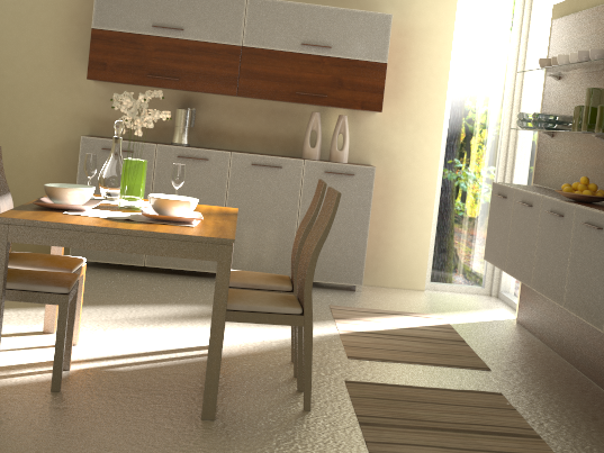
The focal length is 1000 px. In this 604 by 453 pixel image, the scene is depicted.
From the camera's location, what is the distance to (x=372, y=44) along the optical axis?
7.84m

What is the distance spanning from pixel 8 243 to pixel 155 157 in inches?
143

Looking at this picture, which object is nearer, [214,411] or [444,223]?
[214,411]

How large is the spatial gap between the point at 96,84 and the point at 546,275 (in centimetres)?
414

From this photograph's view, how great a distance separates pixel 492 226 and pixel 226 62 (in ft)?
8.04

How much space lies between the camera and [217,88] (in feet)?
25.6

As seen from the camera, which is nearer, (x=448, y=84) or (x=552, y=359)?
(x=552, y=359)

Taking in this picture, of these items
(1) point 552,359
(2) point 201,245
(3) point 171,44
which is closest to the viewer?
(2) point 201,245

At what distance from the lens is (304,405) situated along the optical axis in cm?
464

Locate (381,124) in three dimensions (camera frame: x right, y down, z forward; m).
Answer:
(0.67, -0.85, 8.26)

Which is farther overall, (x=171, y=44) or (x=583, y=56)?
(x=171, y=44)

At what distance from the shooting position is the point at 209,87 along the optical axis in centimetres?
781

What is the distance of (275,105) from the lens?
8.19m

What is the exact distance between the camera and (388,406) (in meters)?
4.84

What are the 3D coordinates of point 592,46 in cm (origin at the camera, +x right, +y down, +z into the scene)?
(186, -115, 625)

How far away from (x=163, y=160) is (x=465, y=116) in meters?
2.56

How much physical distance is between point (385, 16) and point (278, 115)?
3.94 feet

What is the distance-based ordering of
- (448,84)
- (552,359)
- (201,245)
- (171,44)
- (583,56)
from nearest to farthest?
(201,245) → (583,56) → (552,359) → (171,44) → (448,84)

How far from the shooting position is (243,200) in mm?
7925

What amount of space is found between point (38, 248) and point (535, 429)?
15.9ft

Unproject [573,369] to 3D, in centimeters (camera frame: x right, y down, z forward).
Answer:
(165, 87, 604)

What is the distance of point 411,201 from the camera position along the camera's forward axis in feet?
27.4

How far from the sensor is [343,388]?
16.7ft
